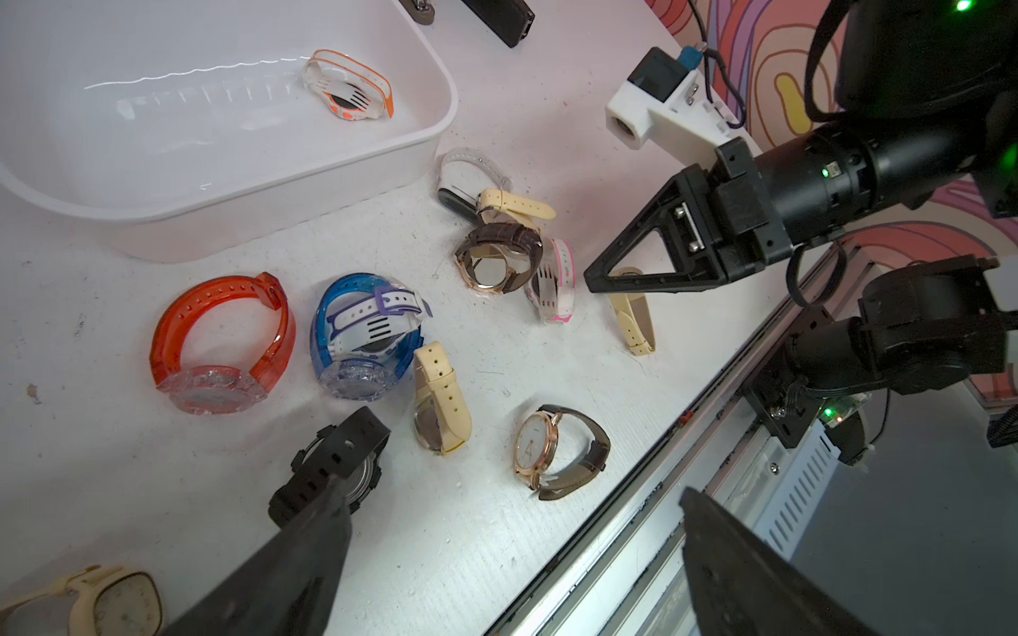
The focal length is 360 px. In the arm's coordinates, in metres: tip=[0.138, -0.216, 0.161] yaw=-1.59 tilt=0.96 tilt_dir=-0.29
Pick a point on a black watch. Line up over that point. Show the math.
Black watch: at (344, 451)
Going straight down, the gripper lands at: (426, 502)
Error right in the picture: about -0.048 m
Error up in the picture: about 0.021 m
Picture right, in the arm's axes = (cos(yaw), sin(yaw)) = (cos(-1.59), sin(-1.59)) = (-0.019, -1.000)
Picture up, in the arm's axes = (-sin(yaw), cos(yaw)) = (1.000, -0.019)
Move = error right * picture right + error up * picture up = -0.048 * (-0.019, -1.000) + 0.021 * (1.000, -0.019) = (0.022, 0.048) m
Target = tip + move = (0.138, -0.216) + (0.022, 0.048) = (0.160, -0.168) m
Distance to move = sqrt(0.022^2 + 0.048^2) = 0.053 m
Lined up already (within 0.02 m)? 0.053 >= 0.02, so no
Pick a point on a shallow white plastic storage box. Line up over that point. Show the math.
Shallow white plastic storage box: at (167, 133)
Going straight down, the gripper lands at: (426, 502)
Error right in the picture: about -0.197 m
Error up in the picture: about 0.214 m
Picture right, in the arm's axes = (cos(yaw), sin(yaw)) = (cos(-1.59), sin(-1.59)) = (-0.019, -1.000)
Picture up, in the arm's axes = (-sin(yaw), cos(yaw)) = (1.000, -0.019)
Move = error right * picture right + error up * picture up = -0.197 * (-0.019, -1.000) + 0.214 * (1.000, -0.019) = (0.218, 0.193) m
Target = tip + move = (0.138, -0.216) + (0.218, 0.193) = (0.356, -0.023) m
Distance to move = sqrt(0.218^2 + 0.193^2) = 0.291 m
Lined up already (within 0.02 m)? 0.291 >= 0.02, so no
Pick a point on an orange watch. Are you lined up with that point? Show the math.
Orange watch: at (213, 389)
Going straight down, the gripper lands at: (426, 502)
Error right in the picture: about -0.115 m
Error up in the picture: about 0.049 m
Picture right, in the arm's axes = (cos(yaw), sin(yaw)) = (cos(-1.59), sin(-1.59)) = (-0.019, -1.000)
Picture up, in the arm's axes = (-sin(yaw), cos(yaw)) = (1.000, -0.019)
Move = error right * picture right + error up * picture up = -0.115 * (-0.019, -1.000) + 0.049 * (1.000, -0.019) = (0.051, 0.114) m
Target = tip + move = (0.138, -0.216) + (0.051, 0.114) = (0.189, -0.102) m
Distance to move = sqrt(0.051^2 + 0.114^2) = 0.125 m
Lined up (within 0.02 m)? 0.125 >= 0.02, so no
